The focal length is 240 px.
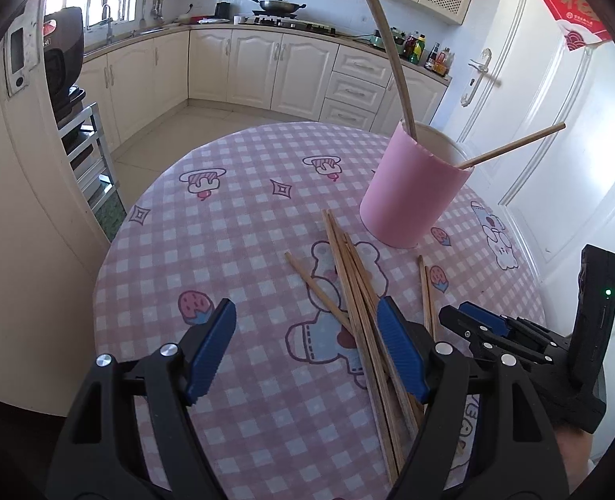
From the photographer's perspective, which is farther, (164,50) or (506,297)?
(164,50)

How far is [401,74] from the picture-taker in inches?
4.80

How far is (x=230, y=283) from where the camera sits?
18.3 cm

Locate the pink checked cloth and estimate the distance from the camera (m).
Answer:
[234,231], 0.211 m

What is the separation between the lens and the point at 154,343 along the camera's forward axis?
14.0 cm

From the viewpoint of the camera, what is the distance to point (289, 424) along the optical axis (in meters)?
0.131

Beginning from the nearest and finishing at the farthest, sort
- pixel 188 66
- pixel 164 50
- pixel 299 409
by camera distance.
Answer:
1. pixel 299 409
2. pixel 164 50
3. pixel 188 66

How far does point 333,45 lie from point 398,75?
1.651m

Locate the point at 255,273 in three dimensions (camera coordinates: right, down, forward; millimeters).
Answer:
(-41, 19, 193)

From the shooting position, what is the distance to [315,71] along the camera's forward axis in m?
1.385

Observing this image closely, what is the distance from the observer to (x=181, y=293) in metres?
0.168

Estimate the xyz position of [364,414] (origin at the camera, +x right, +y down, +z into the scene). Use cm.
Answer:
(4.1, 11.8, 14.3)

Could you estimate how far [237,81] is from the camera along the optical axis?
1.524m

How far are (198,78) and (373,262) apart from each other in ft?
7.106

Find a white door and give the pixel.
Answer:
(542, 113)

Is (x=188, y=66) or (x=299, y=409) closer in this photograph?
(x=299, y=409)

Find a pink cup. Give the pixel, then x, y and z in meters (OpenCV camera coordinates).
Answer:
(412, 192), at (0.088, -0.047, 0.187)

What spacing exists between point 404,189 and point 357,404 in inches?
6.84

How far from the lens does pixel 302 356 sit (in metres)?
0.162

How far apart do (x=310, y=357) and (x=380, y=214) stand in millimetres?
144
